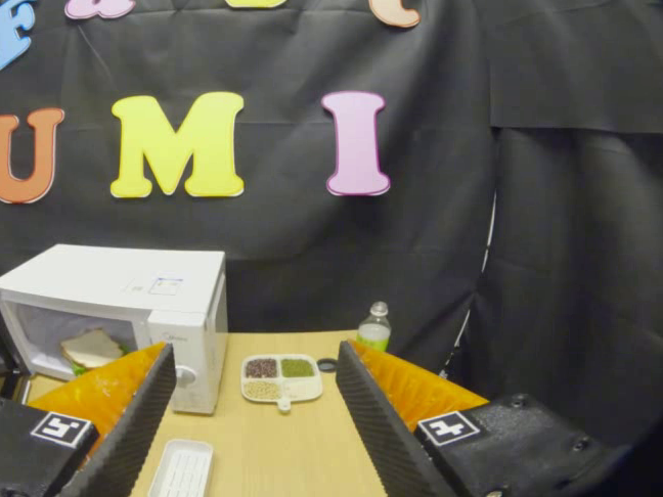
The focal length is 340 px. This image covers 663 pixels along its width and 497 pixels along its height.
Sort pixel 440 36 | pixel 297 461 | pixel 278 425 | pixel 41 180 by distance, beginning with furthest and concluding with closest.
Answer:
pixel 440 36
pixel 41 180
pixel 278 425
pixel 297 461

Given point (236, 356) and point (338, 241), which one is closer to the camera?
point (236, 356)

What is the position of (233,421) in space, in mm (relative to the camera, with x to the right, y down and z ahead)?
(-142, 342, 471)

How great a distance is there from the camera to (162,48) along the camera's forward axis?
611 millimetres

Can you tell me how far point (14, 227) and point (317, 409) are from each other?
3.203 ft

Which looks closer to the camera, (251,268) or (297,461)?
(297,461)

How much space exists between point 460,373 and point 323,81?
46.00 inches

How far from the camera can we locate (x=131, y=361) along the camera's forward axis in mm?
111

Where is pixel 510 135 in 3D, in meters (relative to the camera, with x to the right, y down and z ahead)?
(0.567, -0.353, 0.828)

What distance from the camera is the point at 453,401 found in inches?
3.89

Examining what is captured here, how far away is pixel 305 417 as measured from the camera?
1.667 feet

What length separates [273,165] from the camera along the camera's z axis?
778 mm

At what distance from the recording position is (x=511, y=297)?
0.892m

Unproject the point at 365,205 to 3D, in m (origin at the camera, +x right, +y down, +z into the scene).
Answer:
(0.093, -0.126, 0.856)

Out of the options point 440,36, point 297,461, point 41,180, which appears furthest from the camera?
point 440,36

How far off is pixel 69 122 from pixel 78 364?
27.29 inches

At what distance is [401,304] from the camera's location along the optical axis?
3.205 feet

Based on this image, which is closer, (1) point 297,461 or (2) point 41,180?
(1) point 297,461

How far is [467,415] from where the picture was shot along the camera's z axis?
0.274 ft

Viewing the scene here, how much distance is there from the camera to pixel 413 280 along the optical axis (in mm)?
960

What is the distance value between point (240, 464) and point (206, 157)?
0.754 m

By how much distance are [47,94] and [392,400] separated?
3.347 feet

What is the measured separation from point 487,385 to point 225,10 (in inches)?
59.10
